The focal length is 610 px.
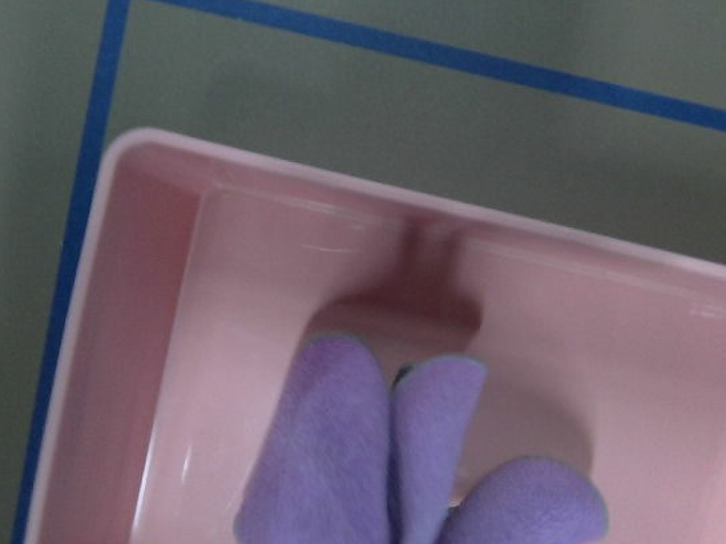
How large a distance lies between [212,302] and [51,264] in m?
0.082

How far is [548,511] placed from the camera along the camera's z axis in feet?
0.741

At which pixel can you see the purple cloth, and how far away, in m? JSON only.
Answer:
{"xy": [353, 464], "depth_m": 0.203}

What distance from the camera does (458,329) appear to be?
0.302 metres

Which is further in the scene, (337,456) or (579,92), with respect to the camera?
(579,92)

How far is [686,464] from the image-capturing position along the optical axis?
30.7cm

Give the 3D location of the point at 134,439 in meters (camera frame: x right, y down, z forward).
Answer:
(-0.103, 0.075, 0.276)

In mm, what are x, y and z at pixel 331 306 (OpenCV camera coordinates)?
(-15, 17, 301)

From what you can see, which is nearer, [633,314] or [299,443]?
[299,443]

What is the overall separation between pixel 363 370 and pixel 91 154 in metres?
0.176

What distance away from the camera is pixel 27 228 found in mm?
296

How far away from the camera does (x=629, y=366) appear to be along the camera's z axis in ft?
0.997

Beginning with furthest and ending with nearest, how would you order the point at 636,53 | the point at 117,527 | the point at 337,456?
the point at 636,53
the point at 117,527
the point at 337,456

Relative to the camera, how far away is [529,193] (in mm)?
305

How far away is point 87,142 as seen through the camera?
294mm

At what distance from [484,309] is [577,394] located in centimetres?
6.3

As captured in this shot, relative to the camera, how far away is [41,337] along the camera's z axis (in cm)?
30.1

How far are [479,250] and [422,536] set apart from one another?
141mm
